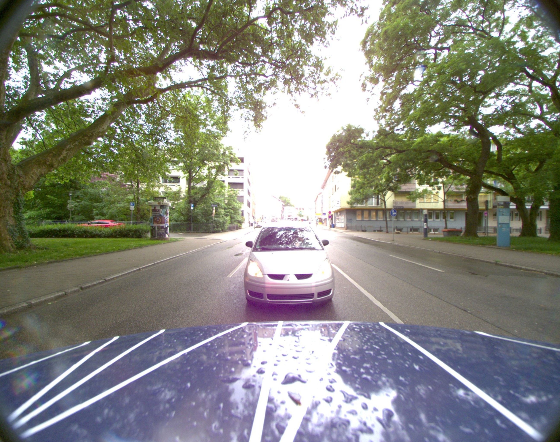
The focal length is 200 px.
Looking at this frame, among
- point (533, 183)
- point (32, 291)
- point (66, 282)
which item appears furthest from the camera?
point (533, 183)

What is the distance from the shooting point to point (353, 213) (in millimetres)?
34580

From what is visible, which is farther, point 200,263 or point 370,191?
point 370,191

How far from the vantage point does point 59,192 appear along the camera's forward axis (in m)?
26.5

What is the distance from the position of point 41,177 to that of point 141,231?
9150mm

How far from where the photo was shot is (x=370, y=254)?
9.74 meters

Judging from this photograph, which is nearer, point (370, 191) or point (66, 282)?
point (66, 282)

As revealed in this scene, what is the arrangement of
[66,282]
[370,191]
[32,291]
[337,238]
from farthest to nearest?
[370,191] → [337,238] → [66,282] → [32,291]

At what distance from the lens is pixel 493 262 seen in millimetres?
7951

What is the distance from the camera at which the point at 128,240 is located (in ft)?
47.1

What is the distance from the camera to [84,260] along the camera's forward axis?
777cm

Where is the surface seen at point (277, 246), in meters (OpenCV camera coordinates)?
(-0.09, 0.63, 5.36)

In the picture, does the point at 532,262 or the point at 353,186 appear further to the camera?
the point at 353,186

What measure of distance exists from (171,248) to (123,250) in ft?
7.69

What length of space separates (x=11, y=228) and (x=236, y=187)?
40559 mm

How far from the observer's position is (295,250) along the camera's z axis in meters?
4.35

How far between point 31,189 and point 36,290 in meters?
5.68

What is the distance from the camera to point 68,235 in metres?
16.0

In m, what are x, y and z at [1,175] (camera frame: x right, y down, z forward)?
(-9.67, -1.66, 6.79)

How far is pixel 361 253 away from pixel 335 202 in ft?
105

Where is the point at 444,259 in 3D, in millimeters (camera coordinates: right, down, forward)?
(7383, 1649, 8908)

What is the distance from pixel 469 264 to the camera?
8.16 m

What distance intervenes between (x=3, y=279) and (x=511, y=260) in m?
17.2
